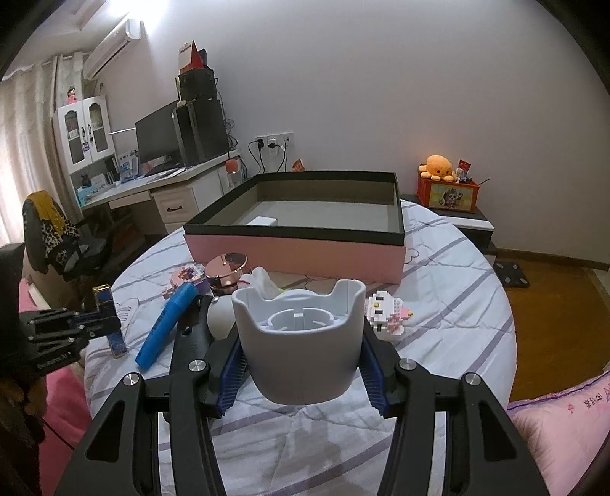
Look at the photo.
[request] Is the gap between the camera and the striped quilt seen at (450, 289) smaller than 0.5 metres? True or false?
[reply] true
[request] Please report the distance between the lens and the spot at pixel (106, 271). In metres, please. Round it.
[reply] 1.52
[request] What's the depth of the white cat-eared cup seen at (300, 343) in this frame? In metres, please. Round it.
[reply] 0.08
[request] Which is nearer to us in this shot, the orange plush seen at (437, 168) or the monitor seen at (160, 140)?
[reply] orange plush
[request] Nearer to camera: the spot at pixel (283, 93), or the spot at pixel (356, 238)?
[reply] spot at pixel (356, 238)
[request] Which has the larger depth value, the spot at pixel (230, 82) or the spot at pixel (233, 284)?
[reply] spot at pixel (230, 82)
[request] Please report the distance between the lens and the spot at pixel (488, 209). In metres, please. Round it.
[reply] 1.13
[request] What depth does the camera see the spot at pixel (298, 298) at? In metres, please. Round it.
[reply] 0.11
